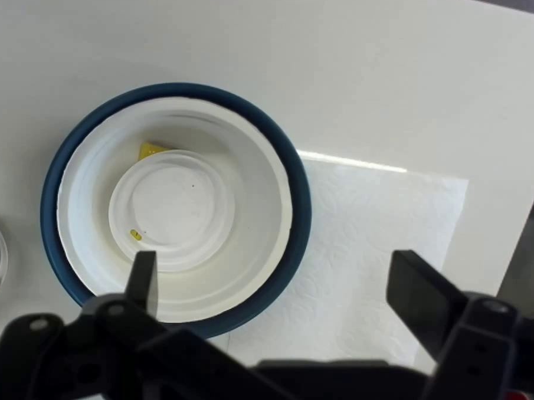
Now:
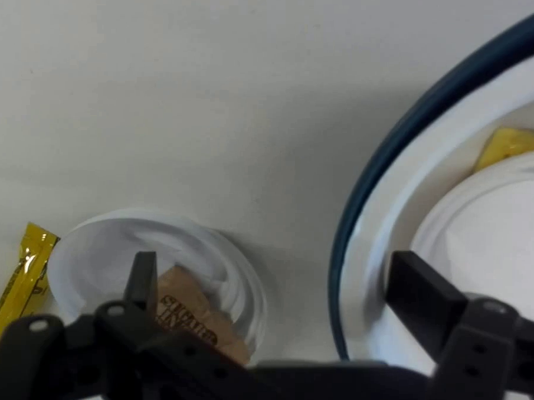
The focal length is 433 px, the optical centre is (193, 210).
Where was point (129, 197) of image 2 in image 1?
out of view
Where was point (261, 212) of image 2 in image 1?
[6, 193]
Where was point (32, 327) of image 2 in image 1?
on the gripper
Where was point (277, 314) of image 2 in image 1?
[19, 262]
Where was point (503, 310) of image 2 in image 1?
on the gripper
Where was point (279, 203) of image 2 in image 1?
[17, 188]
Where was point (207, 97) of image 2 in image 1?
out of view
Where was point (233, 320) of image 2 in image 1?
out of view
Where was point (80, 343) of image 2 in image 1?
on the gripper
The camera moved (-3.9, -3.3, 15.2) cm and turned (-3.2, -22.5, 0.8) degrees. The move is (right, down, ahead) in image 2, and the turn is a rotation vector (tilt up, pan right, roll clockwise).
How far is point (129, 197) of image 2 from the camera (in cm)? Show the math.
Same point in image 1: out of view, so can't triangulate
Depth ~ 23.1 cm
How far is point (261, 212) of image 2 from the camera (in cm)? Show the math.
Same point in image 1: (6, 193)
Lens distortion: small
Without the rotation = (6, 193) rotated by (3.2, 22.5, -0.8) degrees = (186, 172)
Disparity in x = 186 - 261 = -75 px
Pixels from centre = 186 - 193 = -7 px
Depth = (focal length * move right - pixels from centre * move ahead) / disparity = (433 * (-3.9) - (-7) * 15.2) / (-75) = (-1688.7 - (-106.4)) / (-75) = -1582.3 / (-75) = 21.1 cm
